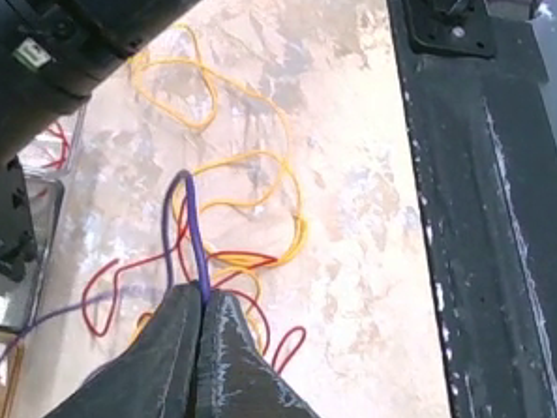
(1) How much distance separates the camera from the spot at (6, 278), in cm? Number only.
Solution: 19.9
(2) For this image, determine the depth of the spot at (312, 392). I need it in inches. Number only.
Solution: 15.6
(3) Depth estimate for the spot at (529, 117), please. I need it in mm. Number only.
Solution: 547
